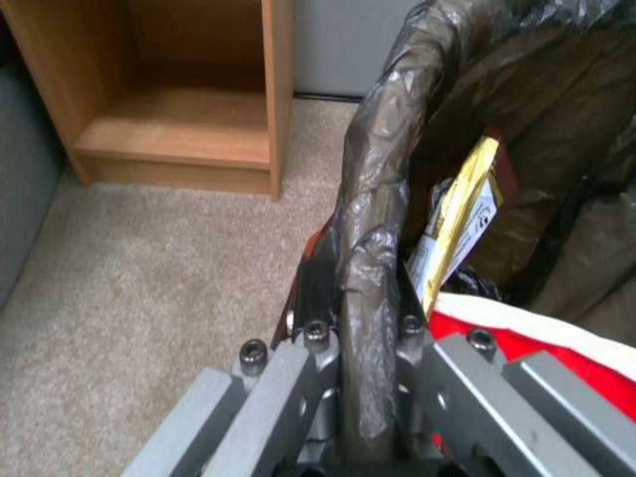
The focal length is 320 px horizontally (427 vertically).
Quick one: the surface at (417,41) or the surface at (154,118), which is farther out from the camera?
surface at (154,118)
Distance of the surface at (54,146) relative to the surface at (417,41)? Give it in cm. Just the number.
76.4
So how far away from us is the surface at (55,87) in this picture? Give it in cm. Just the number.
59.0
